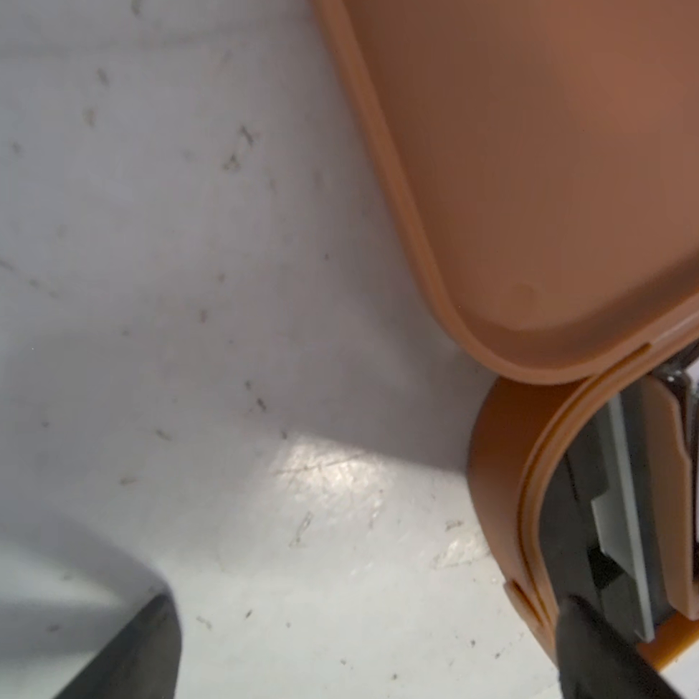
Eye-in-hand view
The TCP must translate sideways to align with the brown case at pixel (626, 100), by 4 centimetres right.
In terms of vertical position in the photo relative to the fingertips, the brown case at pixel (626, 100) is further up.
